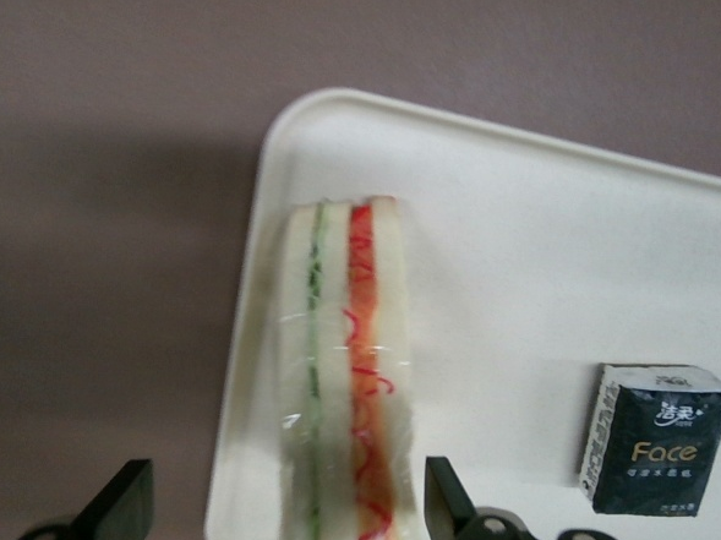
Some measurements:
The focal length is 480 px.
Q: What's the depth to the surface at (427,274) (cm)?
A: 23.6
Q: Could you work out the distance between the surface at (393,163) and the tray located at (513,283) (cm)?
A: 8.5
Q: At what distance from the camera does the small black packet located at (654,440) appear (cm)?
A: 22.9
